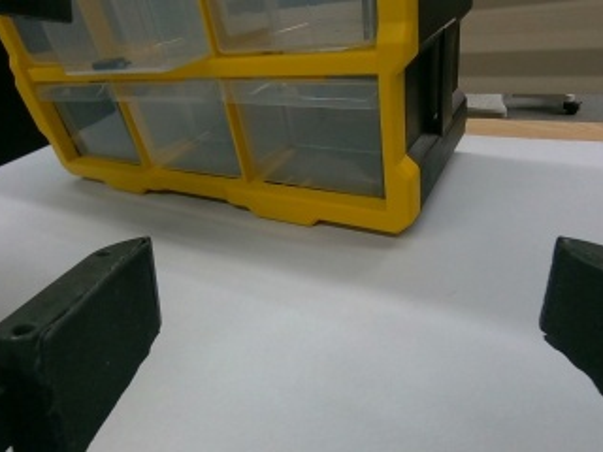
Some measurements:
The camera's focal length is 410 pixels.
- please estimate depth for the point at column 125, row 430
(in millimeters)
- Approx. 188 millimeters
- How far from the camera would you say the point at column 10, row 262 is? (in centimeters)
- Approx. 33 centimeters
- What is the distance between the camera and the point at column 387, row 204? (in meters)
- Approx. 0.25 meters
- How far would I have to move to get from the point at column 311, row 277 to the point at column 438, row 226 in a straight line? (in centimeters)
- Approx. 9 centimeters
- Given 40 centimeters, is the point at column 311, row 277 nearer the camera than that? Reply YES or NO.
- YES
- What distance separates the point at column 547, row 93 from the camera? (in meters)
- Approx. 1.27 meters
